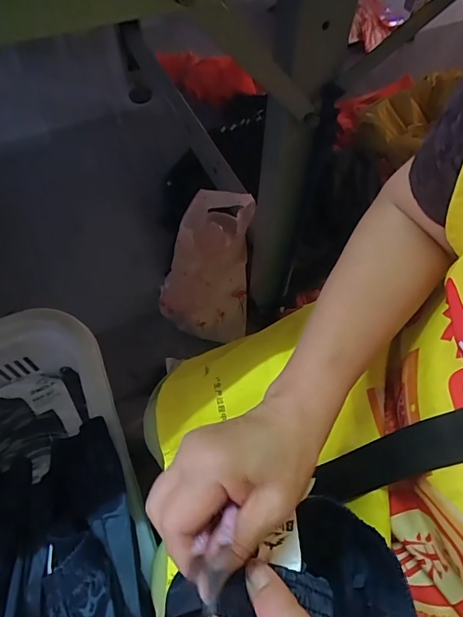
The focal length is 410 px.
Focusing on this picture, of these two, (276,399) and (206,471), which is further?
(276,399)

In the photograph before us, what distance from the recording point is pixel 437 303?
0.331 metres

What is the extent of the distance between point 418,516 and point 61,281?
159.1cm

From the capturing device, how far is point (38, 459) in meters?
0.591

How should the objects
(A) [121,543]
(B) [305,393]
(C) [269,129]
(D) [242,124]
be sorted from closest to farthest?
(B) [305,393], (A) [121,543], (C) [269,129], (D) [242,124]

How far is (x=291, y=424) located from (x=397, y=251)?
159mm

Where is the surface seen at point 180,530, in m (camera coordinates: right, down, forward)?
(-0.025, 0.110, 0.205)

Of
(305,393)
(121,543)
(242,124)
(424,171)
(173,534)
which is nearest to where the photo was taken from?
(173,534)

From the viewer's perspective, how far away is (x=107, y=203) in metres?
1.373

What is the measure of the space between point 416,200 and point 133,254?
137.2 cm

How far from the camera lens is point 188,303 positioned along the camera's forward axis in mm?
895

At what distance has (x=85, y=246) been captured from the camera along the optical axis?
1.547 metres

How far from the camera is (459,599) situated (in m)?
0.287

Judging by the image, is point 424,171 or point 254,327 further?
point 254,327

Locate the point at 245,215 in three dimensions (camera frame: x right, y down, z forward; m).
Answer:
(0.027, -0.180, 0.794)

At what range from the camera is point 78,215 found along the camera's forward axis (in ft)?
4.718

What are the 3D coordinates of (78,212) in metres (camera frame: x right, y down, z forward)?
(-0.529, -0.330, 1.427)

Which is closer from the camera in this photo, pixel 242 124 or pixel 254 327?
pixel 254 327

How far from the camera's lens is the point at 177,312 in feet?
3.024

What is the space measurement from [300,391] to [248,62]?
37.0cm

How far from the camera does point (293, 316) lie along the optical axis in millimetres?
465

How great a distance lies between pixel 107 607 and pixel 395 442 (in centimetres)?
27.5

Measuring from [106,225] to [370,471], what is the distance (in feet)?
4.434
